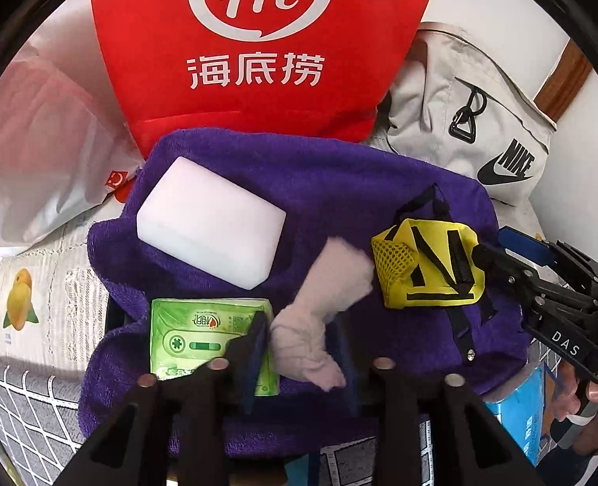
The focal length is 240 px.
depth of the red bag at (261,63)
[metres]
0.133 metres.

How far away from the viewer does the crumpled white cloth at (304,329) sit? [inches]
4.6 inches.

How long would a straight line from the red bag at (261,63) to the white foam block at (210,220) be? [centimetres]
11.6 centimetres.

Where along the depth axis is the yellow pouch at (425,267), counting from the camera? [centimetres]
16.9 centimetres.

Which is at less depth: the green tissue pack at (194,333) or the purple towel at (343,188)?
The green tissue pack.

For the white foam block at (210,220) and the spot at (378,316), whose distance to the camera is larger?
The spot at (378,316).

